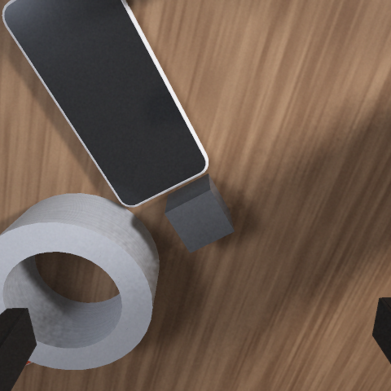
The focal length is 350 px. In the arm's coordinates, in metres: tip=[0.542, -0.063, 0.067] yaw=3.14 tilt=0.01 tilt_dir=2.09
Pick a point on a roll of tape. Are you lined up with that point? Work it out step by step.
Roll of tape: pixel (56, 314)
Going straight down, the gripper lands at: (197, 158)
Offset right in the picture ≈ -0.111 m
Offset up in the picture ≈ -0.114 m
Picture right, in the arm's axes = (cos(yaw), sin(yaw)) = (cos(3.14), sin(3.14)) = (-1.000, 0.002)
Picture up, in the arm's axes = (-sin(yaw), cos(yaw)) = (-0.002, -1.000)
Move = offset right × picture right + offset up × picture up = -0.111 × (-1.000, 0.002) + (-0.114) × (-0.002, -1.000) = (0.111, 0.114) m
Goal = tip + move = (0.542, -0.063) + (0.111, 0.114) = (0.653, 0.051) m
Distance to move = √(0.111² + 0.114²) = 0.159 m
Lined up (within 0.02 m)? 0.159 ≥ 0.02, so no
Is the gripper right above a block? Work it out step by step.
Block: pixel (199, 213)
Going straight down, the gripper lands at: (197, 158)
Offset right in the picture ≈ 0.000 m
Offset up in the picture ≈ -0.029 m
Picture right, in the arm's axes = (cos(yaw), sin(yaw)) = (cos(3.14), sin(3.14)) = (-1.000, 0.002)
Picture up, in the arm's axes = (-sin(yaw), cos(yaw)) = (-0.002, -1.000)
Move = offset right × picture right + offset up × picture up = 0.000 × (-1.000, 0.002) + (-0.029) × (-0.002, -1.000) = (0.000, 0.029) m
Goal = tip + move = (0.542, -0.063) + (0.000, 0.029) = (0.542, -0.034) m
Distance to move = √(0.000² + 0.029²) = 0.029 m
Lined up (within 0.02 m)? 0.029 ≥ 0.02, so no
